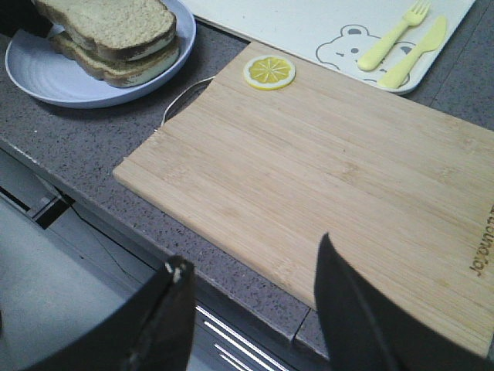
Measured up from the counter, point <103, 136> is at 0.0 cm.
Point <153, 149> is 1.8 cm above the counter.
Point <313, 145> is 1.6 cm above the counter.
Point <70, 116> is 0.0 cm above the counter.
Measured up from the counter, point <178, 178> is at 1.6 cm.
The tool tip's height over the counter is 18.7 cm.
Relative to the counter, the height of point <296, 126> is 1.5 cm.
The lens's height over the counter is 30.0 cm.
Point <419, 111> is 1.7 cm above the counter.
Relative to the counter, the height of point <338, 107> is 1.6 cm.
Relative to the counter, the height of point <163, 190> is 1.6 cm.
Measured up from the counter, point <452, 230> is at 1.7 cm.
